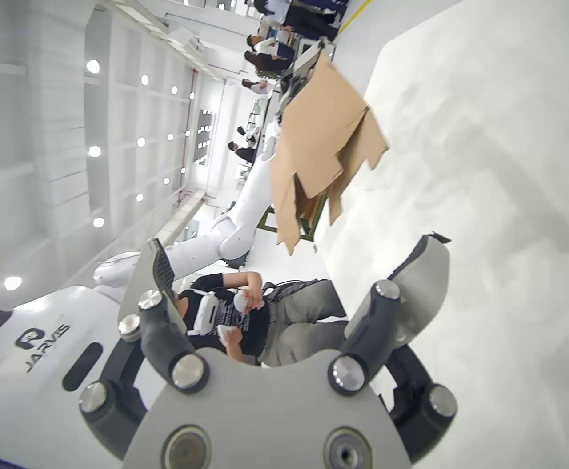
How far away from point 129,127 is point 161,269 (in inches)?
234.25

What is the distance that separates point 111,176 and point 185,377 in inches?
227.84

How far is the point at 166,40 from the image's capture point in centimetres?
473.7

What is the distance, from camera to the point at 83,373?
27.1cm

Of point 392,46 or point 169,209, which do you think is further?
point 169,209

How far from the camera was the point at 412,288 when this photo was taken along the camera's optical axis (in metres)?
0.076

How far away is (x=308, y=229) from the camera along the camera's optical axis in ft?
3.999

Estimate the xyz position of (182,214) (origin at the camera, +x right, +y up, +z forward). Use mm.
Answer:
(-2696, 276, 6228)

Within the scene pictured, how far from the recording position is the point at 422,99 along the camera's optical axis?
13.57 inches

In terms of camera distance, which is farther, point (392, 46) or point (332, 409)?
point (392, 46)

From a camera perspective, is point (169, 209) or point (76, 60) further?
point (169, 209)

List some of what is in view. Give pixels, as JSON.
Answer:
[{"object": "carton", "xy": [320, 146]}]

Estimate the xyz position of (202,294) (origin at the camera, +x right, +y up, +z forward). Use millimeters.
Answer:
(-299, -291, 873)

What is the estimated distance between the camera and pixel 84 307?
0.341 meters

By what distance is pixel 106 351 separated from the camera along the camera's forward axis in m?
0.309

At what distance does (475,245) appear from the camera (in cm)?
22.4

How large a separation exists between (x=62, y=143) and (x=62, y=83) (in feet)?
3.207

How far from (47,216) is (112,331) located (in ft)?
15.777
